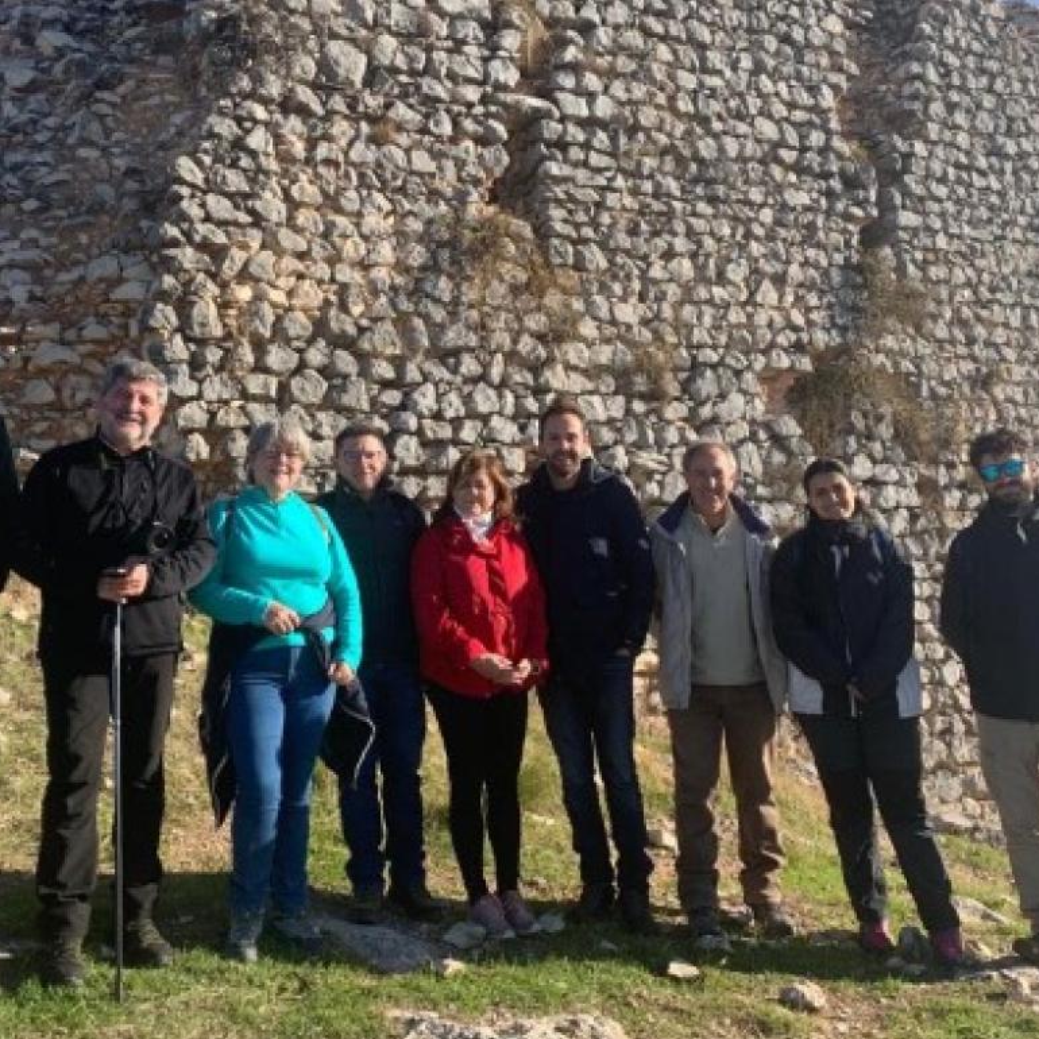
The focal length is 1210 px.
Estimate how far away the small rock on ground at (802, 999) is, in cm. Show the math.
Endpoints: (777, 992), (828, 1004)
True size ≈ 20.6 cm
Size in the image = √((828 - 777)² + (1004 - 992)²) = 52 px
Depth = focal length · true size / size in the image = 1210 · 20.6 / 52 = 479.3 cm
